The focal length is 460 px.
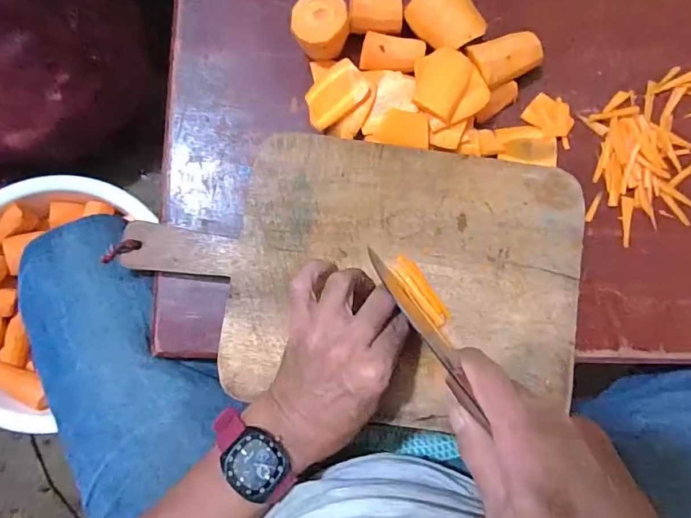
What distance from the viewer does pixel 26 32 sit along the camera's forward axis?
1.728 feet

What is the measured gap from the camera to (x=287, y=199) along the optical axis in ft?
1.30

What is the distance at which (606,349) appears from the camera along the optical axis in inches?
16.52

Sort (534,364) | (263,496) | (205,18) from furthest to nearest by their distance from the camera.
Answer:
(205,18) → (534,364) → (263,496)

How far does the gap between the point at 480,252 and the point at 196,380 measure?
273 mm

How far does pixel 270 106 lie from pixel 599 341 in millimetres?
374

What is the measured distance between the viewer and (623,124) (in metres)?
0.42

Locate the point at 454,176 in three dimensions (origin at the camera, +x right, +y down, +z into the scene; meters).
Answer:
(0.097, -0.074, 0.401)

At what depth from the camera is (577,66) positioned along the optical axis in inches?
17.36

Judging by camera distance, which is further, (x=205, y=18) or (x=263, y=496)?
(x=205, y=18)

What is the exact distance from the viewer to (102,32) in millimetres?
591

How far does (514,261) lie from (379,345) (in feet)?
0.51

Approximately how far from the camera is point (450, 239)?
0.40 metres

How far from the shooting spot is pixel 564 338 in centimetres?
39.1

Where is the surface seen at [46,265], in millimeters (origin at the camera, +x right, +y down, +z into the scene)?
(-269, 5, 417)

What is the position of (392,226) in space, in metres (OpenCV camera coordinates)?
(0.041, -0.029, 0.397)

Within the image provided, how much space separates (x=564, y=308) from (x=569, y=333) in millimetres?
21

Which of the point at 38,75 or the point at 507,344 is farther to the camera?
the point at 38,75

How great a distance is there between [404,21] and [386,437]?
0.41 metres

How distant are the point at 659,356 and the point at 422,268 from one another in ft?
0.77

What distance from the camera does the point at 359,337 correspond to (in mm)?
323

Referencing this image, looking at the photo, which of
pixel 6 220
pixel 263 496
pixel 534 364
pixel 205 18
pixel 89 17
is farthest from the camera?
pixel 6 220

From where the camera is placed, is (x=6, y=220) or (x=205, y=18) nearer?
(x=205, y=18)
